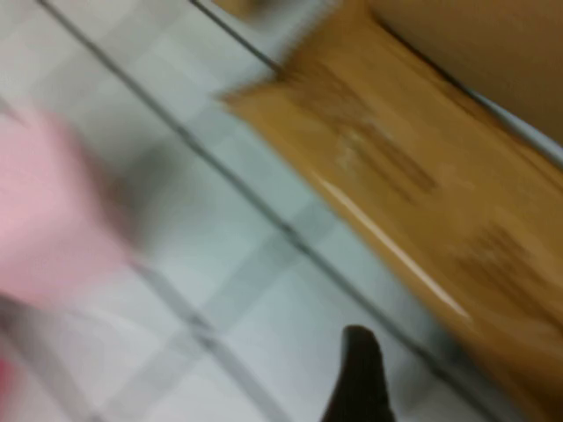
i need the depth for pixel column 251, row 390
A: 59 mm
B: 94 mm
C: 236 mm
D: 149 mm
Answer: D
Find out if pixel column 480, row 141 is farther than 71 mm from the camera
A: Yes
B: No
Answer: A
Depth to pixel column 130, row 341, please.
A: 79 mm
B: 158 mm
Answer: B
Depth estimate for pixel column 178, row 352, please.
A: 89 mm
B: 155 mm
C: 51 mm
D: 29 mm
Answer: B
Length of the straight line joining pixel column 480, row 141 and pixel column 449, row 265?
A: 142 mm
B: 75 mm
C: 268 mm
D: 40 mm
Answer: D
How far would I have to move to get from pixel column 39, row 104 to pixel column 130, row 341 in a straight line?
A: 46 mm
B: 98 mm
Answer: B
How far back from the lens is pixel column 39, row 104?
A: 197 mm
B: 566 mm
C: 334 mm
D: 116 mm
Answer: A
